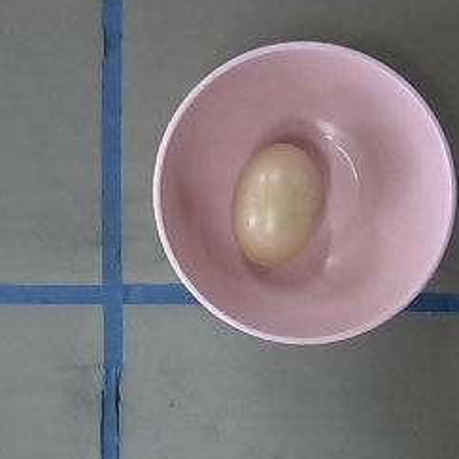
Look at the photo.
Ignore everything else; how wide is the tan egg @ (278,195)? The tan egg @ (278,195): about 0.041 metres.
